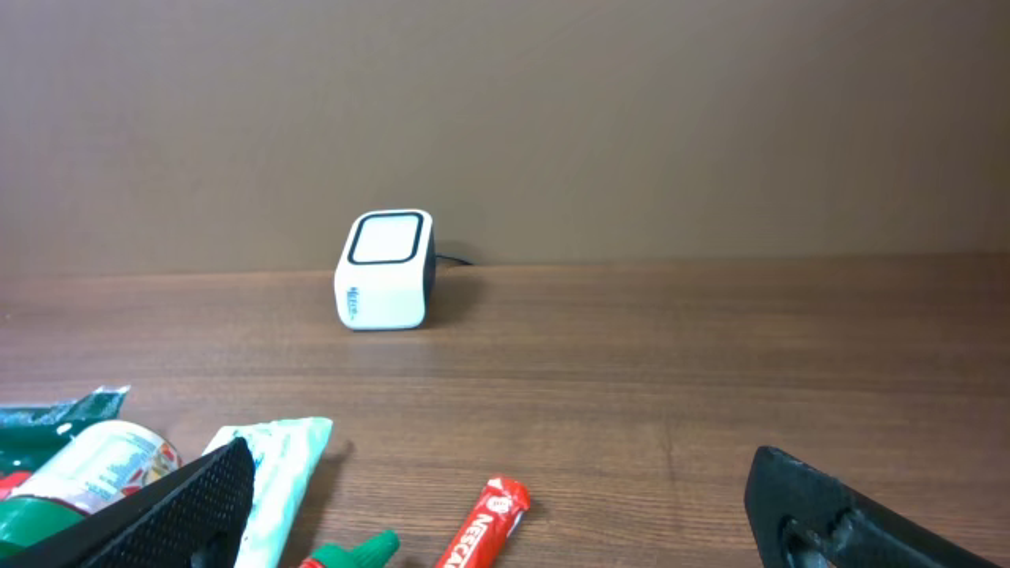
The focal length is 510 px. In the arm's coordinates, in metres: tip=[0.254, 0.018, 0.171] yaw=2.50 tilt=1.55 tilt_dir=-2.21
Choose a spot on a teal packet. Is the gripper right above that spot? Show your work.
Teal packet: pixel (40, 428)
Going straight down, the gripper lands: below the image
Gap right in the image: about -0.352 m
Gap up in the image: about 0.217 m
Image right, in the arm's axes = (cos(yaw), sin(yaw)) = (cos(2.50), sin(2.50)) = (-0.801, 0.598)
Image up, in the arm's axes = (-sin(yaw), cos(yaw)) = (-0.598, -0.801)
Move = gap right * image right + gap up * image up = -0.352 * (-0.801, 0.598) + 0.217 * (-0.598, -0.801) = (0.152, -0.384) m
Target = tip + move = (0.254, 0.018) + (0.152, -0.384) = (0.406, -0.366) m
Length of the move = sqrt(0.152^2 + (-0.384)^2) = 0.413 m
Lined up (within 0.02 m)? 0.413 >= 0.02, so no
